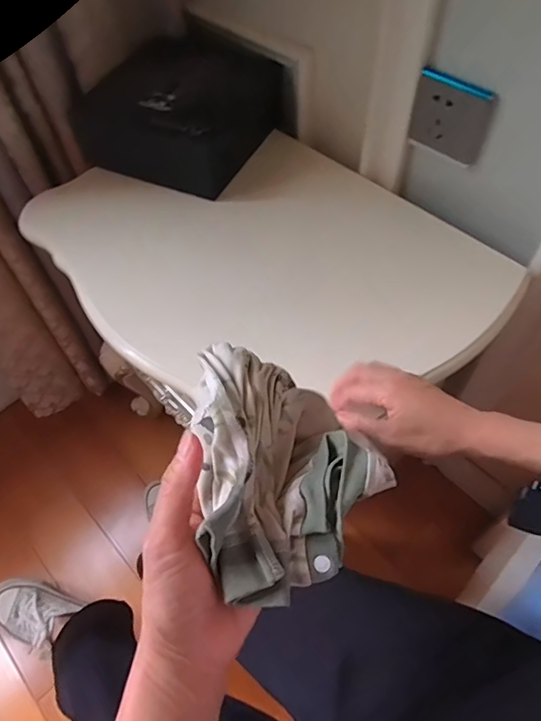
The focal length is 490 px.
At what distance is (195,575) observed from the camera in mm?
238

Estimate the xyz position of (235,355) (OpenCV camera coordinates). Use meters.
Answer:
(-0.021, -0.003, 0.285)

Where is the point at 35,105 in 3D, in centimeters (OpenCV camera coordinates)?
(-33.7, -36.6, 69.7)

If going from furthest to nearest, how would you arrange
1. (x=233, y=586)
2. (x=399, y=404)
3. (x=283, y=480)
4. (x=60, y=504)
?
1. (x=60, y=504)
2. (x=399, y=404)
3. (x=283, y=480)
4. (x=233, y=586)

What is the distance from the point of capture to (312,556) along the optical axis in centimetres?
25.7

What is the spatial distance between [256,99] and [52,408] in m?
0.785

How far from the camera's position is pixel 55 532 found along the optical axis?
3.400 feet

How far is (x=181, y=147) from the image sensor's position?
1.991 ft

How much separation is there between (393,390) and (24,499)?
956 mm

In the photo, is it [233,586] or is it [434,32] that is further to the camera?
[434,32]

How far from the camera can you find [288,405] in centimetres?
30.2

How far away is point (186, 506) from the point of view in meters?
0.239

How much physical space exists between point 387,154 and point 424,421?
408 mm

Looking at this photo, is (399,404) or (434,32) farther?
(434,32)

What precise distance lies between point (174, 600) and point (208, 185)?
20.68 inches

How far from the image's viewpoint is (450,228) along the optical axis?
605 mm

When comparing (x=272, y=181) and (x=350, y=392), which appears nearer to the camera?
(x=350, y=392)

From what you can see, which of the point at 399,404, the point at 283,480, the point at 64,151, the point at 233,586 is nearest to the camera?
the point at 233,586

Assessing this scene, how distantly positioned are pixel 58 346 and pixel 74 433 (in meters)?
0.228

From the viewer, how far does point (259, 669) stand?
456 millimetres

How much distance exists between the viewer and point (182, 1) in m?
0.727

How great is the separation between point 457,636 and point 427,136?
52.8 cm

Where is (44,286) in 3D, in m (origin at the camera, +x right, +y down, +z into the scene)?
(-0.406, -0.133, 0.871)
